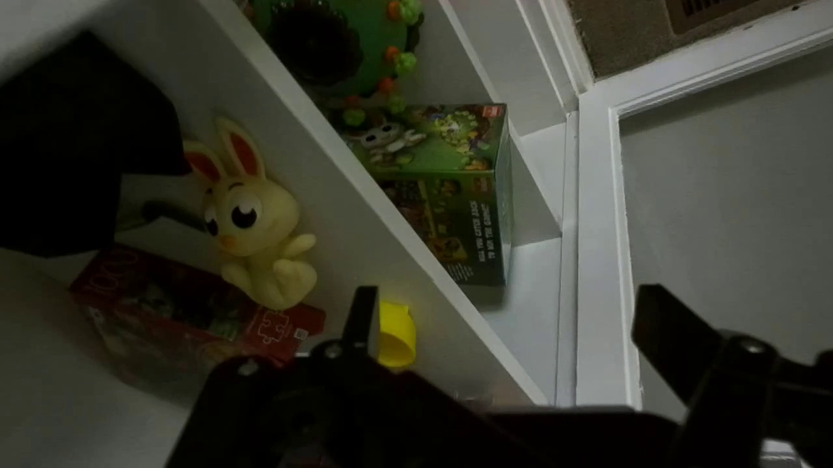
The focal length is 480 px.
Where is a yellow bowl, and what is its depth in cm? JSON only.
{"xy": [397, 330], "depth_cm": 35.9}
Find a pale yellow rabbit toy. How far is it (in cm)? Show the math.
Location: (250, 208)
Opposite edges: (212, 152), (294, 304)
Size in pixels = √((294 - 212)² + (304 - 152)²) = 173 px
Real size ≈ 11.0 cm
Depth = focal length × real size / size in pixels = 480 × 11.0 / 173 = 30.5 cm
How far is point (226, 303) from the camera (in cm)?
39.7
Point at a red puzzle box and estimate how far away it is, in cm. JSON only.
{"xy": [174, 320], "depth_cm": 38.2}
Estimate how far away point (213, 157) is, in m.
0.292
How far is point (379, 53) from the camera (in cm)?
47.9
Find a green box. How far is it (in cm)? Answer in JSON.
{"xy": [432, 150], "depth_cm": 50.0}
